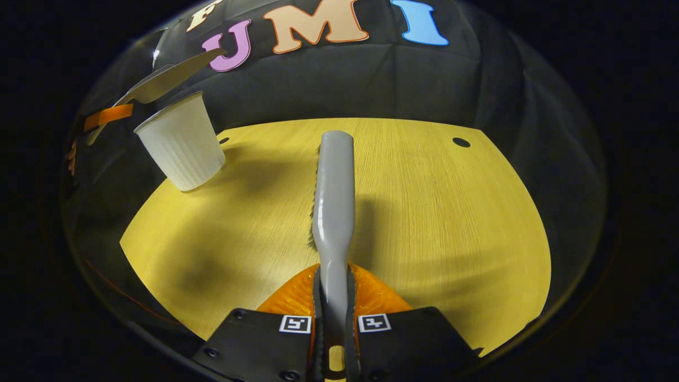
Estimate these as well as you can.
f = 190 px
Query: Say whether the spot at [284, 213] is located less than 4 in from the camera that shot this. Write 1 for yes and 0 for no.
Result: 0
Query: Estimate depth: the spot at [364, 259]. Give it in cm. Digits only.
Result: 16.4
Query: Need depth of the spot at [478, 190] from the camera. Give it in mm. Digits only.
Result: 211
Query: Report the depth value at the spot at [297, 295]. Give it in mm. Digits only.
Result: 85
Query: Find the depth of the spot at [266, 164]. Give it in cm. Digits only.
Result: 31.1
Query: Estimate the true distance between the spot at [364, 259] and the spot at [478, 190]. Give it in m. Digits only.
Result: 0.197
